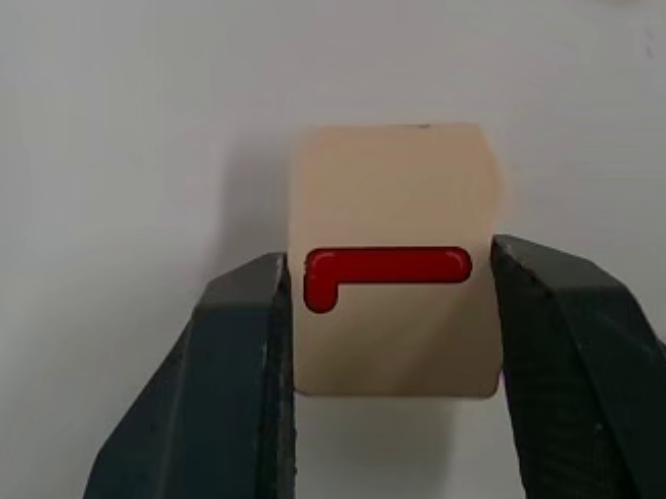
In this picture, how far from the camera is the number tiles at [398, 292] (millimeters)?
99 millimeters
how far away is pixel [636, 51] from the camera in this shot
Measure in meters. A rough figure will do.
0.13 meters
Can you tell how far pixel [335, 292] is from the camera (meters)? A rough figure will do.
0.10 meters
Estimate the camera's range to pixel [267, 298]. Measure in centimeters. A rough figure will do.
8 centimeters
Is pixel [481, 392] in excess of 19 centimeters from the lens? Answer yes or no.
No
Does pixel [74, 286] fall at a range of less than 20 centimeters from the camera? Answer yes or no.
Yes
